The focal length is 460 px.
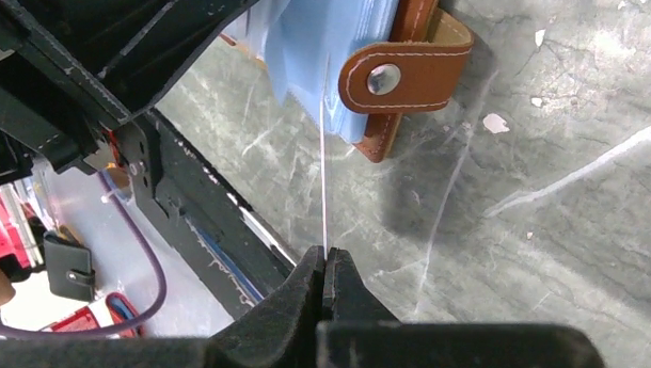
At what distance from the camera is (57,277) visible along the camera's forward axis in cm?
74.9

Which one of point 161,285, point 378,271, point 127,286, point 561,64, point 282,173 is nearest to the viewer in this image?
point 561,64

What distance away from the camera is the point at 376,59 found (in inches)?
4.89

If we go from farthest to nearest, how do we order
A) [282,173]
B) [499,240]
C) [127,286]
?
[127,286], [282,173], [499,240]

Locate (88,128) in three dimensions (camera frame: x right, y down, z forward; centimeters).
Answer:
(-7.9, -1.8, 15.9)

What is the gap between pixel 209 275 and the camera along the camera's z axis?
0.364 m

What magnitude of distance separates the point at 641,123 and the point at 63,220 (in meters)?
0.842

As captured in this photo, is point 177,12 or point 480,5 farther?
point 177,12

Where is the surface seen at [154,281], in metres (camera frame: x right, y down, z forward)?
(-0.184, 0.105, 0.506)

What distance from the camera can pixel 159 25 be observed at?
0.543ft

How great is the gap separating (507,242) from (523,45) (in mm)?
65

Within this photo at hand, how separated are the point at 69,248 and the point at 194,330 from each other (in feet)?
1.206

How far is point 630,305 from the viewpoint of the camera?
13.1 centimetres

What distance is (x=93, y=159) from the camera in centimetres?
16.0

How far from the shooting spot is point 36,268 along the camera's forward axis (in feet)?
4.464

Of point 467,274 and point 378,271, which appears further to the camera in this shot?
point 378,271

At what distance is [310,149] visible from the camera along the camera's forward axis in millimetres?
220

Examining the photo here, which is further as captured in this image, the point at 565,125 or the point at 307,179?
the point at 307,179

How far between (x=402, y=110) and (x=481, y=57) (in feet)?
0.095

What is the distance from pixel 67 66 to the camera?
0.145 metres

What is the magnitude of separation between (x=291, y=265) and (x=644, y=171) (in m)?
0.193

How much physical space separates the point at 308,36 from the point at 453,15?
0.054 meters

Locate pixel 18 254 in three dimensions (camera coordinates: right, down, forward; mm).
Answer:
(-842, 195, 1303)
